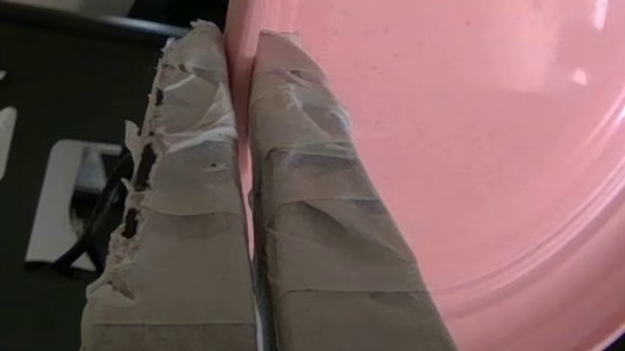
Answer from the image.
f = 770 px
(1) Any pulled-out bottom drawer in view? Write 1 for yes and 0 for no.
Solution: 0
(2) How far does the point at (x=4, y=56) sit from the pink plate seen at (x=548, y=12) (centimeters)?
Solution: 17.3cm.
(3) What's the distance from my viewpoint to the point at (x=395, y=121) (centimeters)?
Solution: 18.9cm.
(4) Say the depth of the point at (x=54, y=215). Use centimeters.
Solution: 29.4cm.
